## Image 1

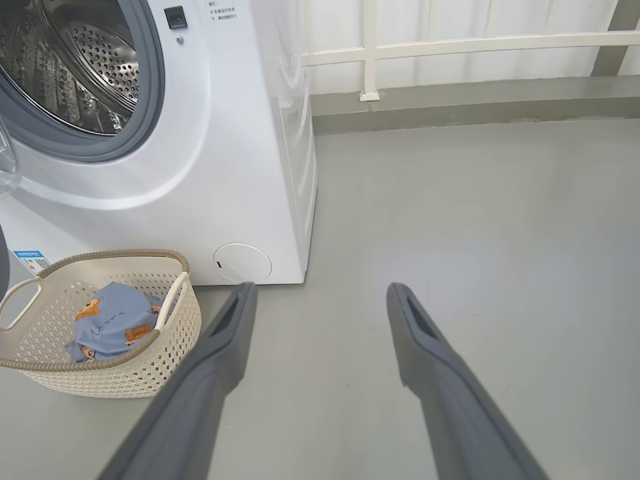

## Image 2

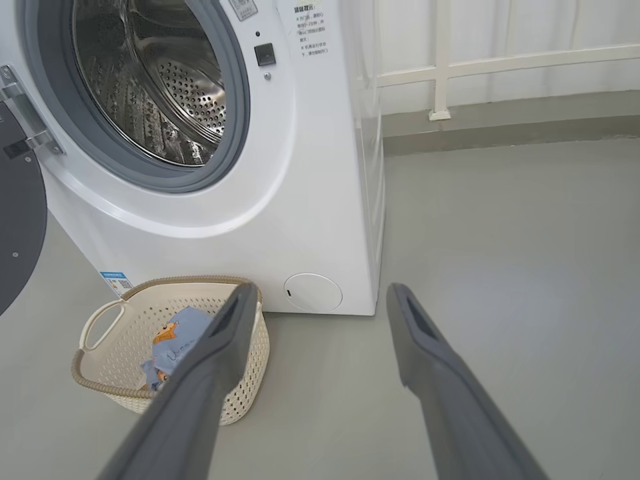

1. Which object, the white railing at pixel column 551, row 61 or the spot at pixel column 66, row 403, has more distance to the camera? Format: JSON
{"estimate": "white railing at pixel column 551, row 61"}
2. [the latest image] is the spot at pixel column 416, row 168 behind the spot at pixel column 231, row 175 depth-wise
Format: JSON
{"estimate": true}
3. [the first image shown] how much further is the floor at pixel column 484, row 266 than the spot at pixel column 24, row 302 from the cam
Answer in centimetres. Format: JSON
{"estimate_cm": 13.1}
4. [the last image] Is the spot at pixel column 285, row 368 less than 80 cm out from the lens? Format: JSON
{"estimate": true}
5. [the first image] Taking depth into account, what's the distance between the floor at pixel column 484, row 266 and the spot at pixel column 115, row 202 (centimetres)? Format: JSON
{"estimate_cm": 67.5}
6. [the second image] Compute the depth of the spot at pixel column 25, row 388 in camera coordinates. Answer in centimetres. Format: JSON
{"estimate_cm": 64.2}
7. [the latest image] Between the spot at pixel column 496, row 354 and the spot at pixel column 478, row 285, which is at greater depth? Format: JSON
{"estimate": "spot at pixel column 478, row 285"}
